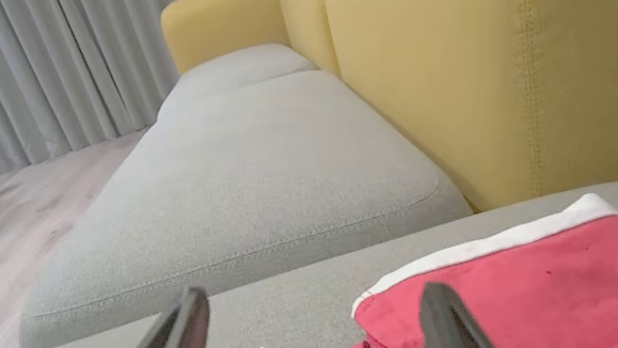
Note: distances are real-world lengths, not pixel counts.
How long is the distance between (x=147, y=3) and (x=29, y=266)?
2.217 m

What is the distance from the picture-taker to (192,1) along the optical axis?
2.812 metres

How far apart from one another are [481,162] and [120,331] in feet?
1.467

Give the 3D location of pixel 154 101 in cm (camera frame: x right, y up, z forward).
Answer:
(-103.7, 47.2, 363.5)

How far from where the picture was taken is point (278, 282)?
1.384 ft

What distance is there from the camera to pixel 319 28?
1685 mm

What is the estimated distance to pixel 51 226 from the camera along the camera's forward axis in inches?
82.08

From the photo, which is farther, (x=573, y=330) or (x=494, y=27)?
(x=494, y=27)

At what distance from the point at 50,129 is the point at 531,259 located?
3.827 m

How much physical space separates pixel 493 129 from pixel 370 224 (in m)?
0.175

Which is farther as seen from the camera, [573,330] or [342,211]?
[342,211]

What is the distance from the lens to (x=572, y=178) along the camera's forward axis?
555 millimetres

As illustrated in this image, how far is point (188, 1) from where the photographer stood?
283.2 centimetres

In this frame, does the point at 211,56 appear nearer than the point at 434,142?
No

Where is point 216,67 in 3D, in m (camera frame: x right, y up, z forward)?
(-0.391, 0.438, 2.305)

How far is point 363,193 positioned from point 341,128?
255 millimetres

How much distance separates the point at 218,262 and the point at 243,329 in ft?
0.762

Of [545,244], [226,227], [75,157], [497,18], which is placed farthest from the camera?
[75,157]

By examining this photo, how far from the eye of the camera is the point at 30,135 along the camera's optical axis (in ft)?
11.772

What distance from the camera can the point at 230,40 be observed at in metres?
2.780

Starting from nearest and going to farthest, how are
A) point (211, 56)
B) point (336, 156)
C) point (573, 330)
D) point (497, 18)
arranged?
1. point (573, 330)
2. point (497, 18)
3. point (336, 156)
4. point (211, 56)

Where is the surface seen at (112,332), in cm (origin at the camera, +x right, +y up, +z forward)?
(-16.3, -13.1, 42.0)

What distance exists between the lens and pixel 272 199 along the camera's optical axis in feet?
2.081
